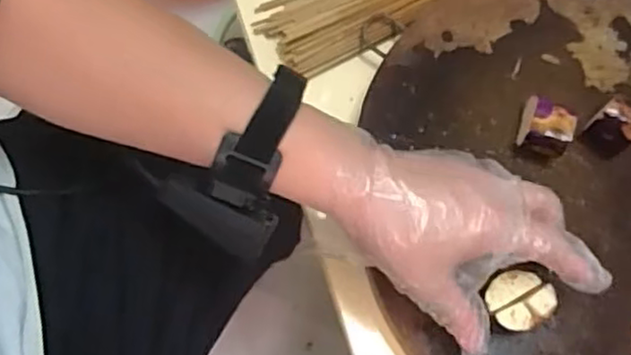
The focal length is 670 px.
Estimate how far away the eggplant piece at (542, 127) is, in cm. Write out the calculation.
Opposite edges: (520, 118), (574, 139)
Physical span ~ 4.1 cm
Span in pixels = sqrt((574 - 520)**2 + (139 - 118)**2) = 58 px
Distance from the camera = focal length * physical span / span in pixels = 670 * 4.1 / 58 = 47.4 cm
